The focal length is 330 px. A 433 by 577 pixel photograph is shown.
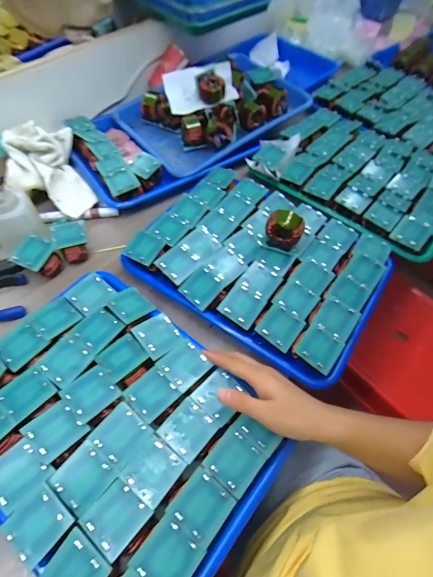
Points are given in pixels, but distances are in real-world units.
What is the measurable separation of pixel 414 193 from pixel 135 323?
1.850 ft

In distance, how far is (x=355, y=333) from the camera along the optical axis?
1.344 feet

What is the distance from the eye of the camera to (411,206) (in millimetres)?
587

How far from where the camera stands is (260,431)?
0.324 metres

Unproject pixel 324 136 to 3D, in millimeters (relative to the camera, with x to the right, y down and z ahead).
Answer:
(214, -302, 665)

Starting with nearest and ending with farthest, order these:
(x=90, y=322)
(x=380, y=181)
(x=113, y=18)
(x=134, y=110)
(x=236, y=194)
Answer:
(x=90, y=322) → (x=236, y=194) → (x=380, y=181) → (x=134, y=110) → (x=113, y=18)

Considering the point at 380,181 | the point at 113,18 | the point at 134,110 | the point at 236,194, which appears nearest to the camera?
the point at 236,194

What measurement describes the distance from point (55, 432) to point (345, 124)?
0.734m

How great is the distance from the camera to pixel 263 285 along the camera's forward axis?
0.432 m

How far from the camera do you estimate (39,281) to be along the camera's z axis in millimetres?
488

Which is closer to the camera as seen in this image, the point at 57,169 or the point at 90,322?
the point at 90,322

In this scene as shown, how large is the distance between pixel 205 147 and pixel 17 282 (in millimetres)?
416

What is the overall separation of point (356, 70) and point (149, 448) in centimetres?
103.7

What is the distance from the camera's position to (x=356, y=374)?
682 millimetres

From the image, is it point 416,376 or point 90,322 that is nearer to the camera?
point 90,322

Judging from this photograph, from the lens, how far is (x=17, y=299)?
47.7 cm

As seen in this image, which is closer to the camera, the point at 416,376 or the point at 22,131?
the point at 22,131

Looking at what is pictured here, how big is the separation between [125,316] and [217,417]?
0.504ft

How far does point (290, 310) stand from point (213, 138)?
0.390 metres

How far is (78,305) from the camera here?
1.325ft

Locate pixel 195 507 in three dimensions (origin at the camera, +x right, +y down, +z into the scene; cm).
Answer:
(-1.9, 19.2, 29.3)

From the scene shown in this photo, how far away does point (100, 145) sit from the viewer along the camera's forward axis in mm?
580

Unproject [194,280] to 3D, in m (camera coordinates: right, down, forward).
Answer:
(-0.028, -0.010, 0.429)
